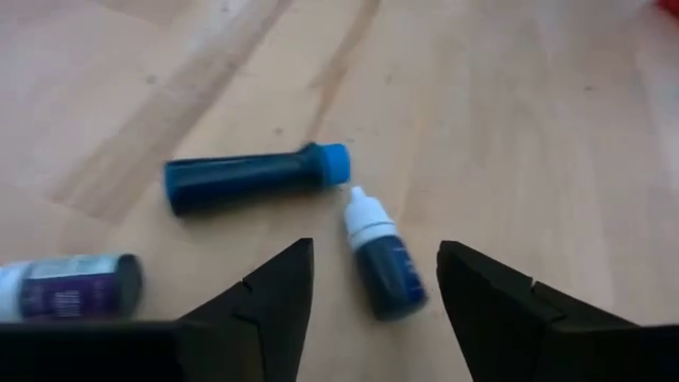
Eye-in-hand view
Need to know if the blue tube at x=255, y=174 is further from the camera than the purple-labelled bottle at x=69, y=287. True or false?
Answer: True
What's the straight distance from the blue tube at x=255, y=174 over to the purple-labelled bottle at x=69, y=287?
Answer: 6.4 centimeters
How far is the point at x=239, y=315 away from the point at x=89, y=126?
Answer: 12.8 centimeters
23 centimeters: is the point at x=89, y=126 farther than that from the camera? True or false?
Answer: False
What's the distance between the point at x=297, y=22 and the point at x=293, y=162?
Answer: 11.8 centimeters
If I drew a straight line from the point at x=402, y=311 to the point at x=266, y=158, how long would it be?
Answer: 7.4 centimeters
